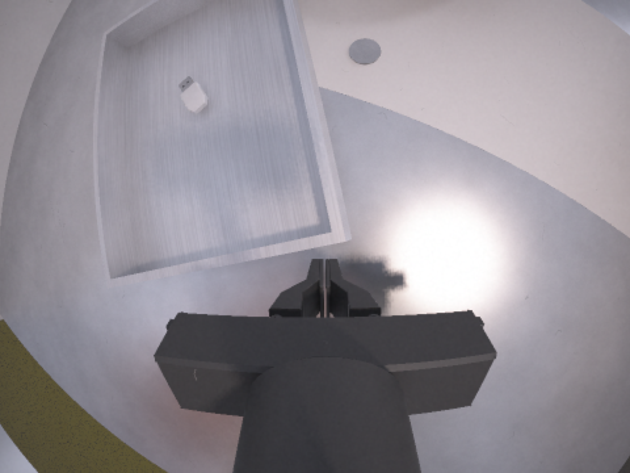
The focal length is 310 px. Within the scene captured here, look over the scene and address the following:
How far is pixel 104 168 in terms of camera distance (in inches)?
8.43

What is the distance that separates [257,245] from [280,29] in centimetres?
17.4

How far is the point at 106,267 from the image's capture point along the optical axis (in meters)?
0.206

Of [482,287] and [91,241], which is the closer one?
[482,287]

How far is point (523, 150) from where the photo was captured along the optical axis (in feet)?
0.581

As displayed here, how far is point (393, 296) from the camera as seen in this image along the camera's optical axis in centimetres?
20.0

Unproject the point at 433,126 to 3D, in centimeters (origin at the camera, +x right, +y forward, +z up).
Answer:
(8.1, 19.1, 7.6)

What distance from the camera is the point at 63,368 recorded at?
0.285 m

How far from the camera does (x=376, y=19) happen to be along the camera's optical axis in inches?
7.69

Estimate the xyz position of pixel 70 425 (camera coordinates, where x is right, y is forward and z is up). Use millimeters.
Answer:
(-1943, 1527, -1465)

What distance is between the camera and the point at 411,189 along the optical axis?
0.642ft

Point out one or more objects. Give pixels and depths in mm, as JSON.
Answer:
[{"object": "coin", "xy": [365, 51], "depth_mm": 196}, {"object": "plug", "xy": [193, 95], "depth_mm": 217}, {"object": "tray", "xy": [215, 153], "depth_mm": 221}]

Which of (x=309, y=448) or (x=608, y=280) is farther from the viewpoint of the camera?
(x=608, y=280)

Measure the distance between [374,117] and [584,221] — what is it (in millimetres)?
180

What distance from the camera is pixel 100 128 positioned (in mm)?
211

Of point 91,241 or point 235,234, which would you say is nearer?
point 235,234

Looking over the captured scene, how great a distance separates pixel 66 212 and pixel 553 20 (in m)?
0.530

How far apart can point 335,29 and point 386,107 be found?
8.0 centimetres
